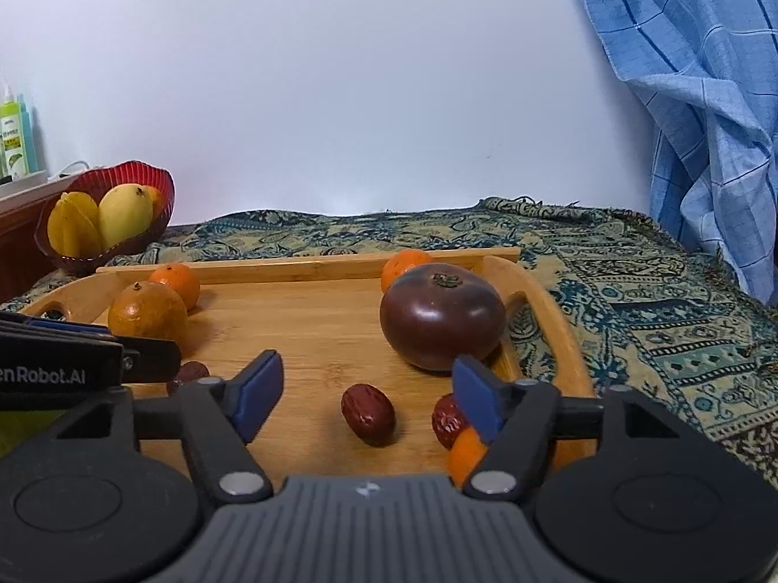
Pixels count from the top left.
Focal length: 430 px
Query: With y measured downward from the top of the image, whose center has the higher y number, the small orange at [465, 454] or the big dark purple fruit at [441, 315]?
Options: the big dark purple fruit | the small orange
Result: the small orange
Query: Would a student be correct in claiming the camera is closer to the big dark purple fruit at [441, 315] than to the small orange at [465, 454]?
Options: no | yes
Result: no
